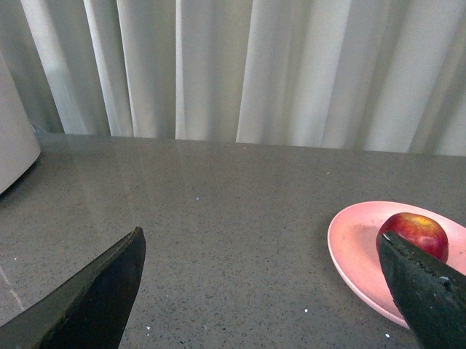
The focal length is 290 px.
In which vertical direction within the image would the gripper move toward the plate seen at (349, 251)? Down
Which horizontal direction must the apple itself travel to be centred in the picture? Left
Is the end effector's horizontal position to the right of the plate seen at (349, 251)? No
